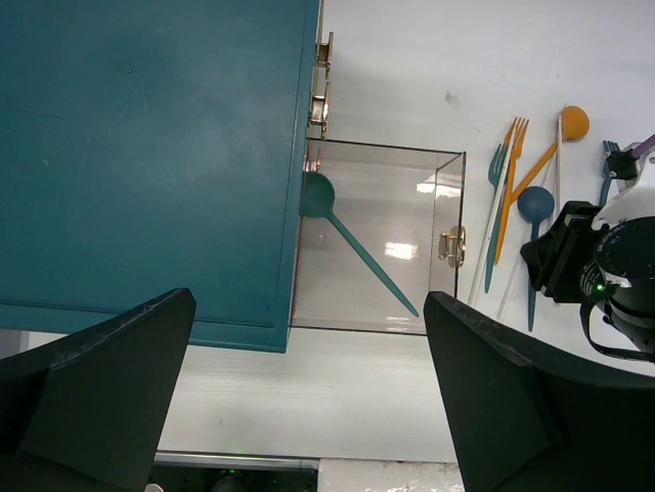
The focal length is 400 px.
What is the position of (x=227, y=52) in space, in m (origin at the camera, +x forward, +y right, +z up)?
(0.249, -0.060, 0.125)

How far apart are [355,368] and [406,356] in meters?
0.062

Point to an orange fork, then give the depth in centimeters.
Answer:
(513, 160), 48.5 centimeters

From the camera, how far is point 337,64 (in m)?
0.485

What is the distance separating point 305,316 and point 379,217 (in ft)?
0.477

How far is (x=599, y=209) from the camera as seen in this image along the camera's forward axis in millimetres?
349

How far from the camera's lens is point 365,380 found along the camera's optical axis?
468 millimetres

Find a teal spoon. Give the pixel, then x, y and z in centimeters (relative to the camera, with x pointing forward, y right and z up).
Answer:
(353,241), at (47.3, 3.5, 1.3)

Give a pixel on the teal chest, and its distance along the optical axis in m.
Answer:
[155,154], 0.244 m

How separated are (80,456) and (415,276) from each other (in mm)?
426

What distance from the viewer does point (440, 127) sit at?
48.7 centimetres

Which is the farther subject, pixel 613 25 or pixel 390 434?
pixel 613 25

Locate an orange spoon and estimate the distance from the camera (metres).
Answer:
(573, 123), 0.488 metres

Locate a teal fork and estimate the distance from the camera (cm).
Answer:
(495, 170), 48.5 cm

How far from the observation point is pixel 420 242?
47.9 cm

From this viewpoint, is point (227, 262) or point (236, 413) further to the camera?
point (236, 413)

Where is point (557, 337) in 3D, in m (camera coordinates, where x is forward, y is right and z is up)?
(0.480, 0.283, -0.103)

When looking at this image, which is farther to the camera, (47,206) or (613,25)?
(613,25)

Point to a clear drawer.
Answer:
(450, 205)

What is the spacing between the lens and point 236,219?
244mm

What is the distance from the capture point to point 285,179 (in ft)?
0.809

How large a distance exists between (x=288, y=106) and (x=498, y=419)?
0.215 metres

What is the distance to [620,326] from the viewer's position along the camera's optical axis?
314 mm
